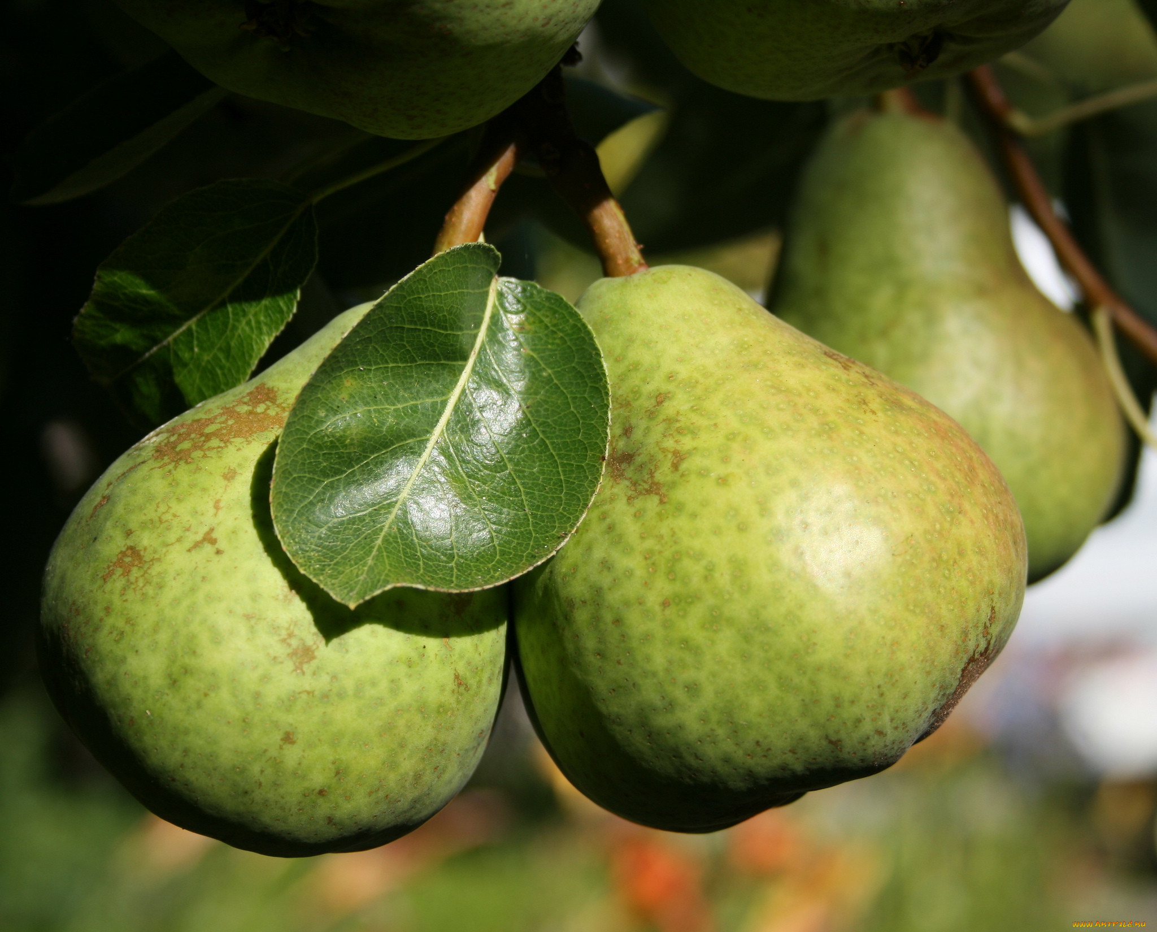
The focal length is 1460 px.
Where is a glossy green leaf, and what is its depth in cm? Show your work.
Position in the image: (446, 434)
Opposite edges: (314, 577), (567, 306)
Size in pixels = sqrt((567 - 314)**2 + (577 - 306)**2) = 371 px
True size ~ 5.0 cm
Depth = focal length * true size / size in pixels = 1460 * 5.0 / 371 = 19.7 cm
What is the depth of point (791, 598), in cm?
19.5
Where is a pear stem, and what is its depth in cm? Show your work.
Position in the image: (577, 176)
Opposite edges: (534, 90), (631, 273)
Size in pixels = sqrt((631 - 534)**2 + (273 - 90)**2) = 207 px
True size ~ 3.2 cm
Depth = focal length * true size / size in pixels = 1460 * 3.2 / 207 = 22.6 cm
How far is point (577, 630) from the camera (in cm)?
20.4
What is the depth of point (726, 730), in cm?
19.9
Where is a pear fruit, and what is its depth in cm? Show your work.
Position in the image: (759, 566)
Opposite edges: (699, 830), (810, 339)
Size in pixels = sqrt((810 - 699)**2 + (830 - 339)**2) = 503 px
True size ~ 7.0 cm
Depth = focal length * true size / size in pixels = 1460 * 7.0 / 503 = 20.3 cm
